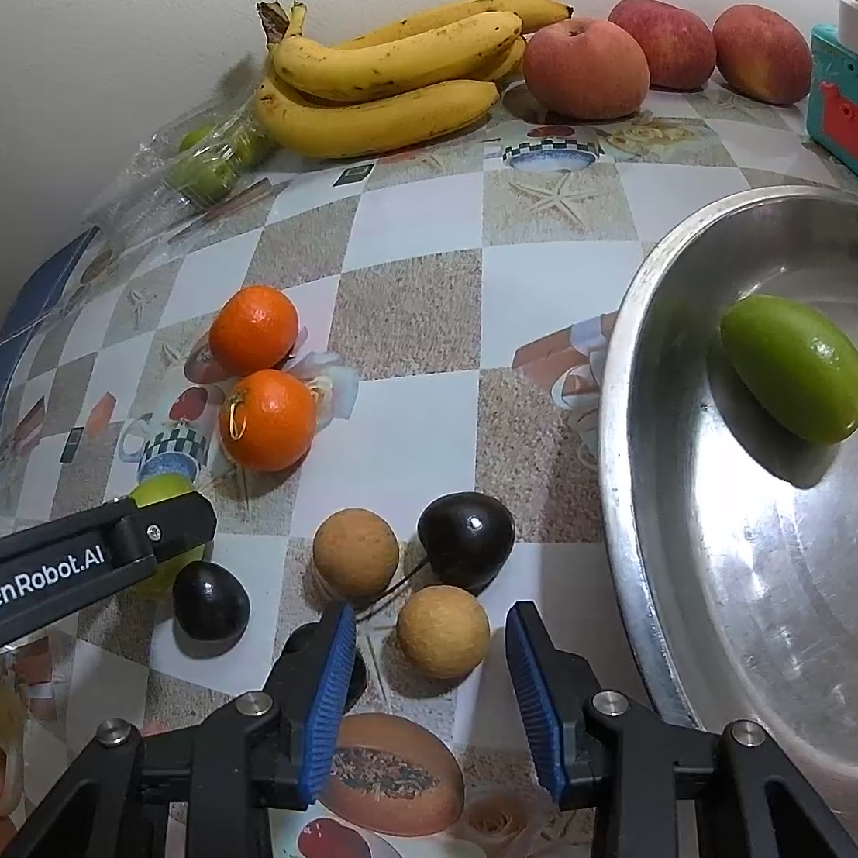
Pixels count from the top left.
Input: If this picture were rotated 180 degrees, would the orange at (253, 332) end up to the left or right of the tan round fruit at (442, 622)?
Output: right
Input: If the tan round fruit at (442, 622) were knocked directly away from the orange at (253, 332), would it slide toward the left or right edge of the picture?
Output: right
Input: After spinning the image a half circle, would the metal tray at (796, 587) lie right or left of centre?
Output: left
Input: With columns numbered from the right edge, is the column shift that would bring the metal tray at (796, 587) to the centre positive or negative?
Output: positive
